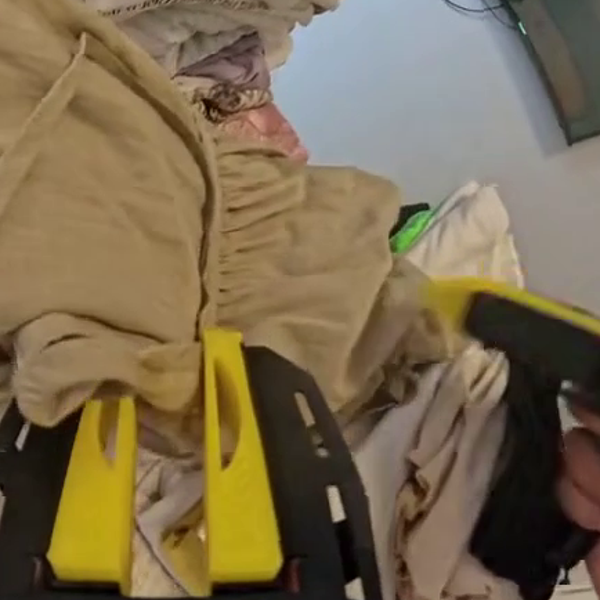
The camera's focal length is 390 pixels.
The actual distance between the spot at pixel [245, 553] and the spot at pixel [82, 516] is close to 3.2 centimeters.
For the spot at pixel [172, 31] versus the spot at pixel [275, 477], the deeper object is the spot at pixel [172, 31].
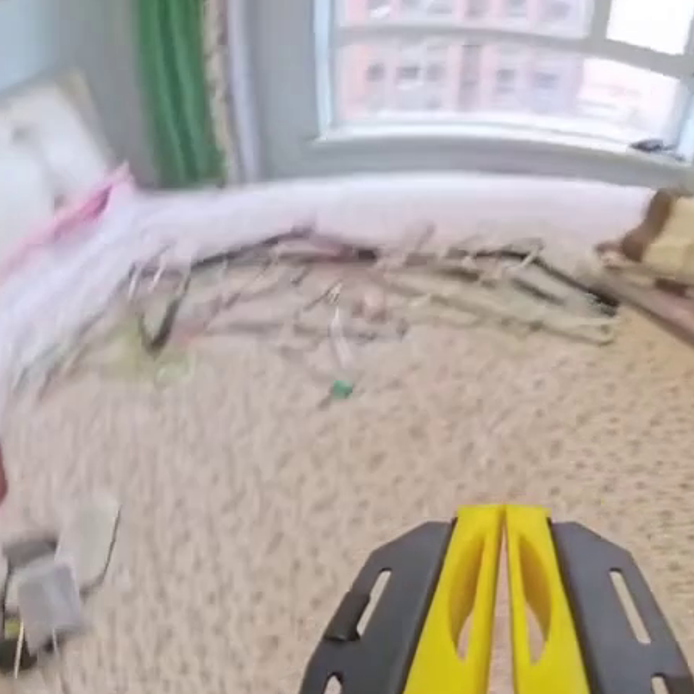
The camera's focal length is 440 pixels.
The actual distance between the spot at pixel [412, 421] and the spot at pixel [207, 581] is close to 31.1 centimeters.
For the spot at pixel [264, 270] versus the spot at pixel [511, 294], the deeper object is the spot at pixel [264, 270].
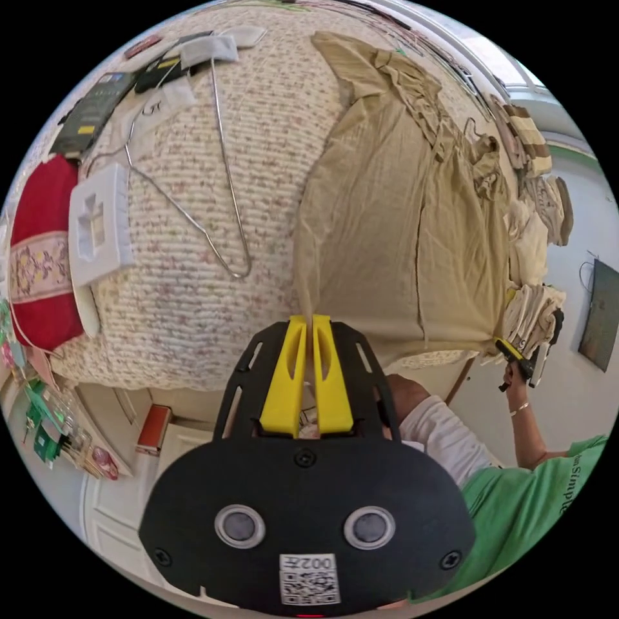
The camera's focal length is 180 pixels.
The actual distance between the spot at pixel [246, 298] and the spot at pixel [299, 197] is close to 13.0 centimeters.
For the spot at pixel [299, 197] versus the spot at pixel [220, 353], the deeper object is the spot at pixel [220, 353].
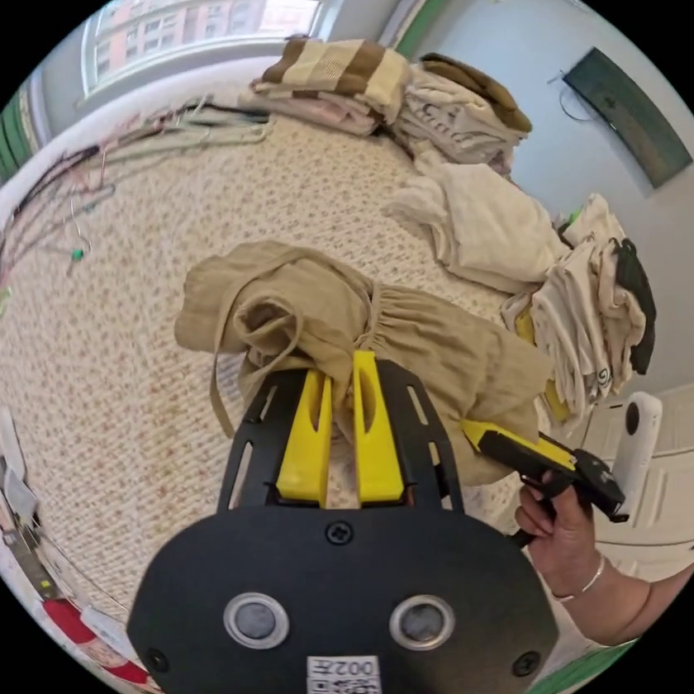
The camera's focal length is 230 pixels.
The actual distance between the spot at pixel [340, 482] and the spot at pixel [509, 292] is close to 48.2 centimeters.
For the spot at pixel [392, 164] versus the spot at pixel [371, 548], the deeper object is the spot at pixel [392, 164].
